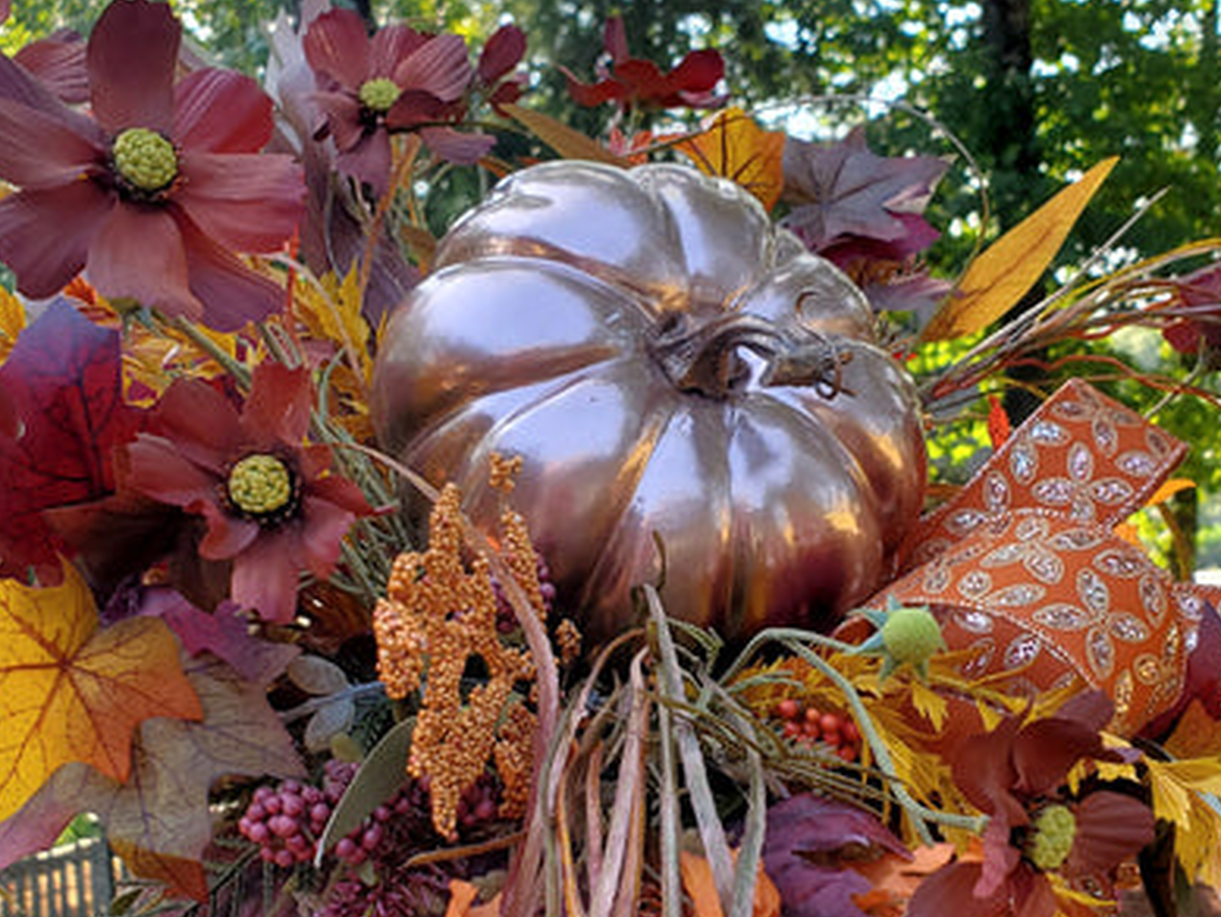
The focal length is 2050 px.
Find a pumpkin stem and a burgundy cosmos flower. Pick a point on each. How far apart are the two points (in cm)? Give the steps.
Pumpkin stem: pixel (739, 356), depth ≈ 84.9 cm
Burgundy cosmos flower: pixel (136, 174), depth ≈ 67.1 cm
Difference across the image ≈ 21.2 cm
Depth difference = 84.9 − 67.1 = 17.8 cm
Total distance = √(difference across the image² + depth difference²) = √(21.2² + 17.8²) = 27.7 cm
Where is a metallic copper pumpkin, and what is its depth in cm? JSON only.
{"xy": [657, 397], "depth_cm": 80.6}
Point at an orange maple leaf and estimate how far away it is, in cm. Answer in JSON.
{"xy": [58, 689], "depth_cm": 68.6}
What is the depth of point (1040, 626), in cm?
74.1
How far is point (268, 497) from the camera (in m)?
0.68
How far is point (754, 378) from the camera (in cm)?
84.2
